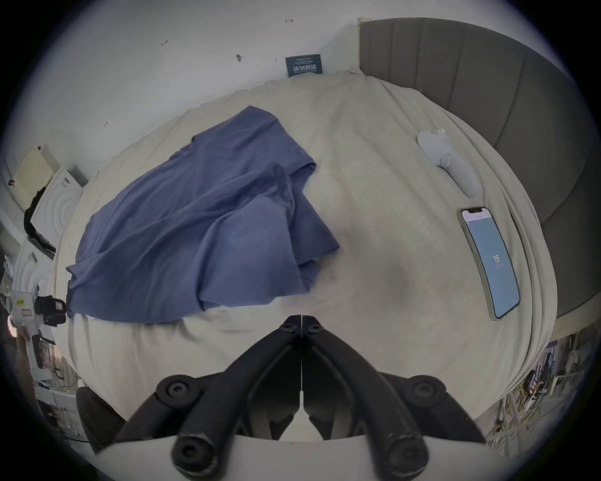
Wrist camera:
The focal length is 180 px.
Estimate how far from the lens the surface at (351, 137) is. Measure in cm. 24.3 centimeters
How far is it from the surface at (156, 199) over to the surface at (351, 137) (cm)? 35.3 centimeters
Guess how far the surface at (156, 199) is from the lens. Measure in cm. 25.0 centimeters
please estimate depth for the surface at (226, 116)
Measure in cm. 38.3 centimeters
Estimate the real-world distance between the surface at (425, 292) and the surface at (336, 173). Measure in cm. 16.7 centimeters
between the surface at (191, 172) and the surface at (336, 173) which is further from camera the surface at (191, 172)
i need the depth for the surface at (415, 368)
Measure in cm. 10.6 centimeters
